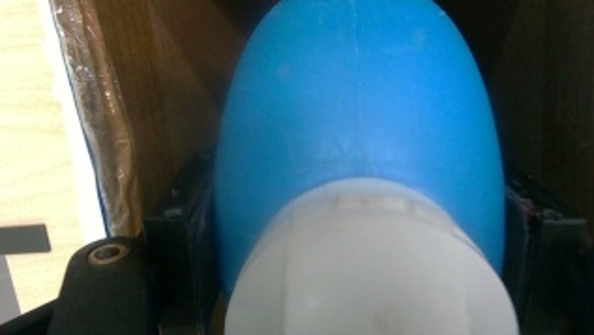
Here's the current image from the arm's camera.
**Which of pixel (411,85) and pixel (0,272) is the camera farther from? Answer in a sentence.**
Of the two, pixel (411,85) and pixel (0,272), the farther is pixel (0,272).

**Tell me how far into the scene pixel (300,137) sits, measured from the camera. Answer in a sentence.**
The distance from the camera to pixel (300,137) is 0.073 m.

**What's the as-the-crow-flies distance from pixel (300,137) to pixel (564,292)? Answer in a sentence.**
From pixel (300,137) to pixel (564,292) it is 0.055 m.

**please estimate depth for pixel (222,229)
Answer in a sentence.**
The depth at pixel (222,229) is 0.081 m.

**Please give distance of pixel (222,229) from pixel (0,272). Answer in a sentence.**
A straight line from pixel (222,229) to pixel (0,272) would be 1.246 m long.

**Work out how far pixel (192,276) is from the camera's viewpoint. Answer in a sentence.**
Pixel (192,276) appears at a camera distance of 0.075 m.

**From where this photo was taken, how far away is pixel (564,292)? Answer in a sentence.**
Pixel (564,292) lies at roughly 0.073 m from the camera.

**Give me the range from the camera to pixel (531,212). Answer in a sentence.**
The estimated depth of pixel (531,212) from the camera is 0.075 m.

